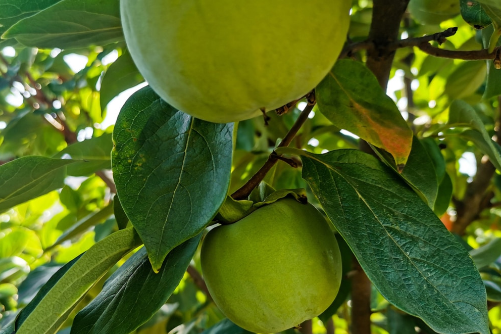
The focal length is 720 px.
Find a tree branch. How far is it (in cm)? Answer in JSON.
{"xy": [273, 155], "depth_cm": 35.8}
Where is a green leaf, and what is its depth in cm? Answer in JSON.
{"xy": [398, 241], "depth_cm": 31.4}
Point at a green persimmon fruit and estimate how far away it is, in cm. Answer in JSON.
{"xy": [272, 267], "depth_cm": 30.8}
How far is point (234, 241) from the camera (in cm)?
31.7
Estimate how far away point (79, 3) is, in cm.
31.6
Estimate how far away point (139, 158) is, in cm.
30.8
